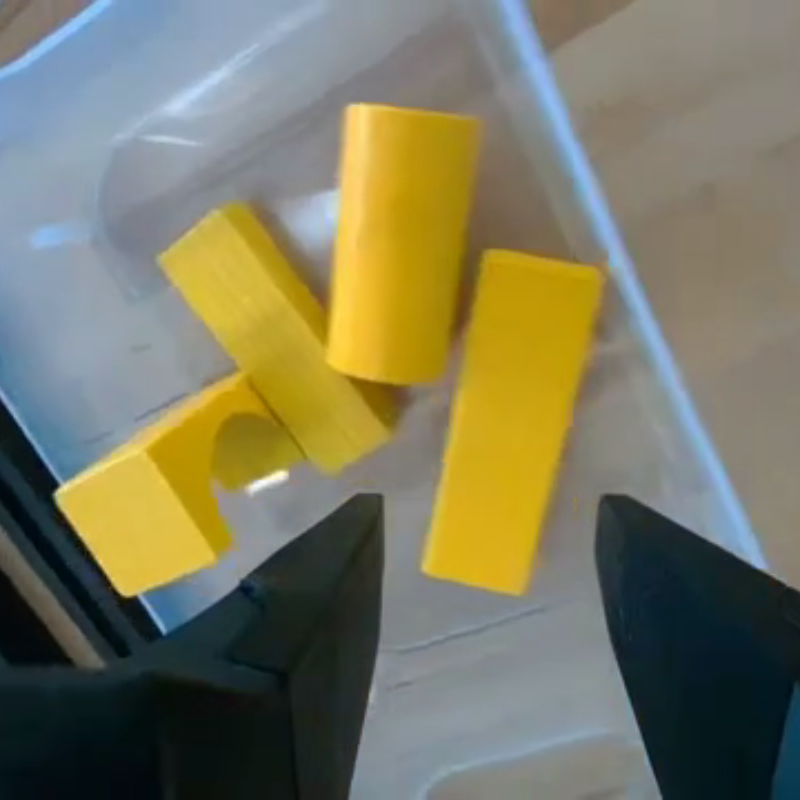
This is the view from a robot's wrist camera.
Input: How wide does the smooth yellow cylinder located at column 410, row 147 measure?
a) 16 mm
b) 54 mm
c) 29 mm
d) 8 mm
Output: c) 29 mm
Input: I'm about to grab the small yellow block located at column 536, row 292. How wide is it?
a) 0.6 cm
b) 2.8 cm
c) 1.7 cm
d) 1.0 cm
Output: b) 2.8 cm
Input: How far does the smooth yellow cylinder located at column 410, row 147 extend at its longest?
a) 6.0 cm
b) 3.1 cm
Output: a) 6.0 cm
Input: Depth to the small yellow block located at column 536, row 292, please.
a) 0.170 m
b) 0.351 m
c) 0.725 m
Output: a) 0.170 m
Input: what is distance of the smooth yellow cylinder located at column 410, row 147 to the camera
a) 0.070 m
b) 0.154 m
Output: b) 0.154 m
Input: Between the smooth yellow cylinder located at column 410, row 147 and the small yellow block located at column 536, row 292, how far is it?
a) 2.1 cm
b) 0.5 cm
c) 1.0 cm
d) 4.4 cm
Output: d) 4.4 cm
